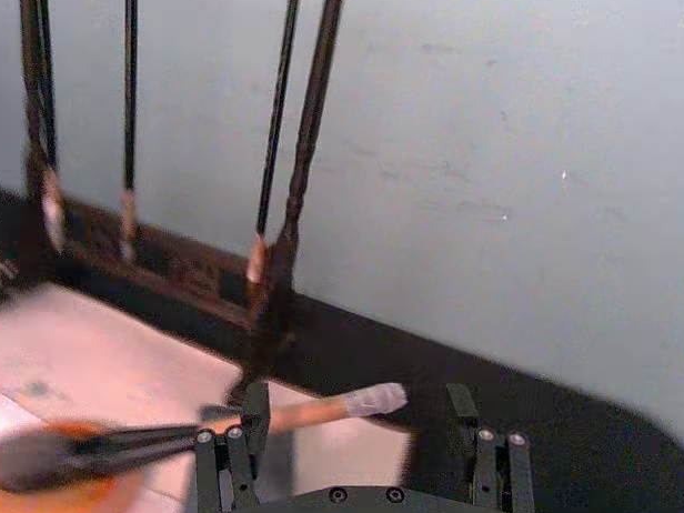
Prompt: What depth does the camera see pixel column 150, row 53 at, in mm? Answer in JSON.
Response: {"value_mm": 490}

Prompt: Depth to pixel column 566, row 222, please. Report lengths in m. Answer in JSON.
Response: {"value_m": 0.410}

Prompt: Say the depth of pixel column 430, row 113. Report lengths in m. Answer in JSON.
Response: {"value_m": 0.416}

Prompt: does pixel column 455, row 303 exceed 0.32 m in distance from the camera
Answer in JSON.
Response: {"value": true}

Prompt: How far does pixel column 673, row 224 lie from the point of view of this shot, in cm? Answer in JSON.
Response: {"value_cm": 38.3}

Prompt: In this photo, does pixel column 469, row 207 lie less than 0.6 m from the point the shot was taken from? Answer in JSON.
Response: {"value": true}

